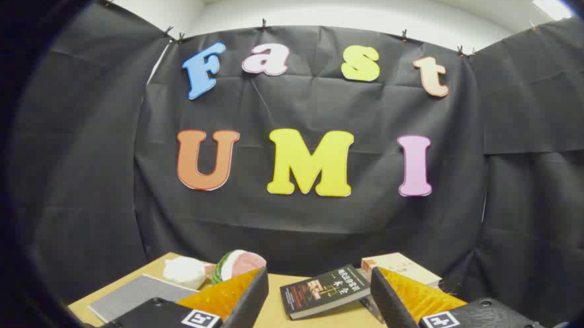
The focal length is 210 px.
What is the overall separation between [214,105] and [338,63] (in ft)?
2.116

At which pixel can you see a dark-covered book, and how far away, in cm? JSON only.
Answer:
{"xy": [326, 292], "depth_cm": 50.4}

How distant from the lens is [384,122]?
2.867ft

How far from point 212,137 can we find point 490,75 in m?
1.547

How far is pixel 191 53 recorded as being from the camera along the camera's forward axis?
40.31 inches

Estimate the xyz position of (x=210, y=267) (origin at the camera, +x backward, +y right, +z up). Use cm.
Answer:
(-63.2, -30.9, -40.8)

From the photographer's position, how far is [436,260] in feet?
2.470

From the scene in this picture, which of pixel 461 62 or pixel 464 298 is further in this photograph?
pixel 461 62

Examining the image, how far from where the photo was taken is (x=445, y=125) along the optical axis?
0.825 m

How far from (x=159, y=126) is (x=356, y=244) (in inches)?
46.81

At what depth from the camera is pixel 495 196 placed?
0.672 meters

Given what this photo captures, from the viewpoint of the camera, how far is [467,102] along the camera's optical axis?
82.9 cm

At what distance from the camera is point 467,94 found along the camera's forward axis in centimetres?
83.3

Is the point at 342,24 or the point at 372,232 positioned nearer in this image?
the point at 372,232

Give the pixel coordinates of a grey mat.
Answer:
(131, 297)

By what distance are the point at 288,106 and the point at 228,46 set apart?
601 millimetres

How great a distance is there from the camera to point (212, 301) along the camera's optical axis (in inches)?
3.51

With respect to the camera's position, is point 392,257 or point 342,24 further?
point 342,24

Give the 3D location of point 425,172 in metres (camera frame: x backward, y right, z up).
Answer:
(-0.821, 0.592, -0.037)
